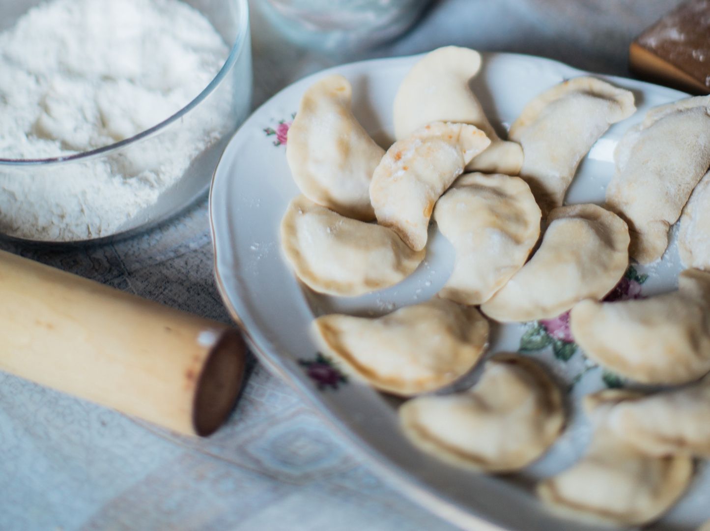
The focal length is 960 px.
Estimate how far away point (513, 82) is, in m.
0.524
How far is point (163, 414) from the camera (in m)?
0.420
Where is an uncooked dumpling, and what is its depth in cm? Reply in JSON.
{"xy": [406, 345], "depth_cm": 42.1}
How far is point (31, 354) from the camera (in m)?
0.427
